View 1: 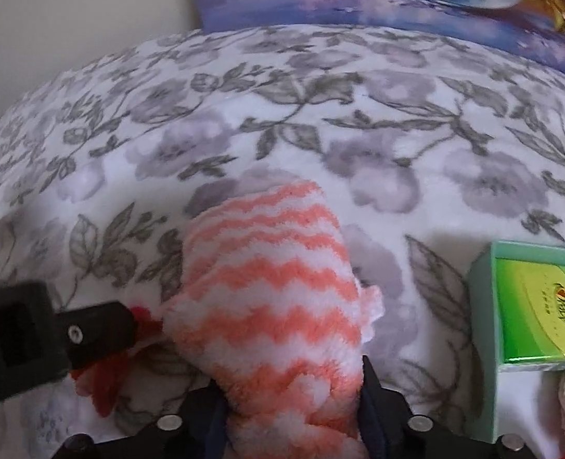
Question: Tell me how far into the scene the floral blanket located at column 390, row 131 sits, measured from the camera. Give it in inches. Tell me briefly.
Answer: Roughly 8 inches.

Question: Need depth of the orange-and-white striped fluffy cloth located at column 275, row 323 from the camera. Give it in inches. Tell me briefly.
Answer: 4 inches from the camera.

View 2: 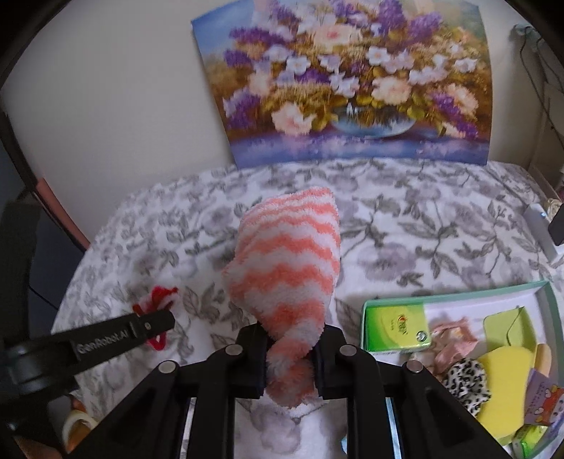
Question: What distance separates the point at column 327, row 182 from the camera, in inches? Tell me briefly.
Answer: Estimated at 15 inches.

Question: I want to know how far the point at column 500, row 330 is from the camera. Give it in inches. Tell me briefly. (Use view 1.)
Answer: Estimated at 4 inches.

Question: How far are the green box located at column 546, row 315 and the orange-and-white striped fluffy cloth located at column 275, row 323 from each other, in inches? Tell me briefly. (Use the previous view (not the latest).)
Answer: It comes to 4 inches.

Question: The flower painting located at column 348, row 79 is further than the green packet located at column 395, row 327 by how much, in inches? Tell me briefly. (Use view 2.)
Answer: Estimated 6 inches.

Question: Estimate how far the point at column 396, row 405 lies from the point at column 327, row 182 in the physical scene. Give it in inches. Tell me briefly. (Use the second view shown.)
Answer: Around 15 inches, point to point.

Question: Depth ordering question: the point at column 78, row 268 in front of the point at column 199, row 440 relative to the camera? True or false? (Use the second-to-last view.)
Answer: False

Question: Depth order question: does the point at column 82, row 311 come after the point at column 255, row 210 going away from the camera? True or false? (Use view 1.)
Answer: False

